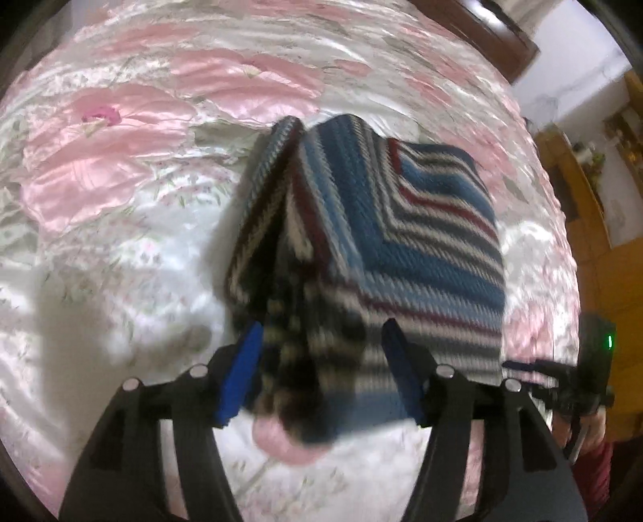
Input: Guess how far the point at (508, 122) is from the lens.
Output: 25.9 in
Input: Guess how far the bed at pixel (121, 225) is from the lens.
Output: 5.2 in
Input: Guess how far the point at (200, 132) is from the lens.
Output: 7.2 in
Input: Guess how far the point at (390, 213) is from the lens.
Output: 6.7 in
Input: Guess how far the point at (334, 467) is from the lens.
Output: 5.8 in
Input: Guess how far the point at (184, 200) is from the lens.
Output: 6.4 in
